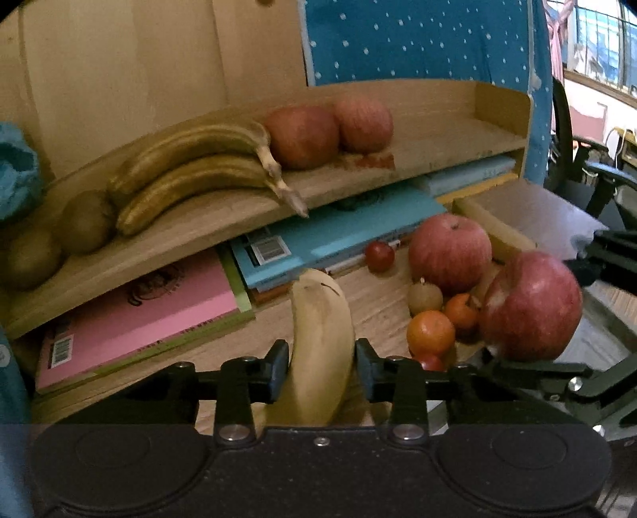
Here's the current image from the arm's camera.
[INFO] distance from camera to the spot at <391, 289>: 9.3 in
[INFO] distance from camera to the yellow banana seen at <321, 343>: 5.4 in
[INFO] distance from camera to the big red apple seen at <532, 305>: 4.4 in
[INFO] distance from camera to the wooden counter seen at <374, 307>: 8.9 in
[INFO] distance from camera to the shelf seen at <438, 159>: 10.8 in
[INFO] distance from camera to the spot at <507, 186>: 14.0 in
